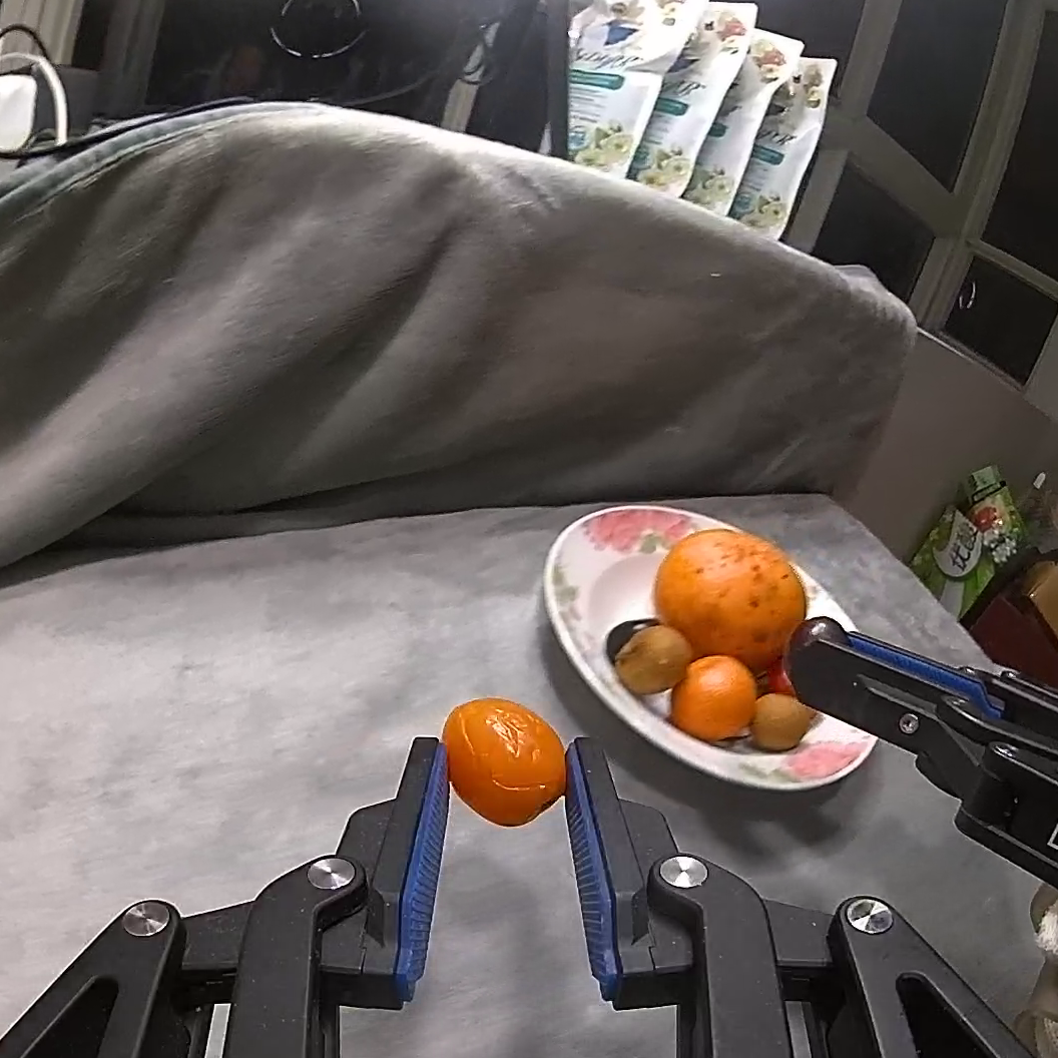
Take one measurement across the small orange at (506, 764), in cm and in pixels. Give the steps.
Real size ≈ 2.8 cm
Edge pixels: (495, 698), (517, 827)
Size in pixels = √((517 - 495)² + (827 - 698)²) = 131 px
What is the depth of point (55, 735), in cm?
17.7
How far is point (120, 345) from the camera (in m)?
0.203
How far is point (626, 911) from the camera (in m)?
0.073
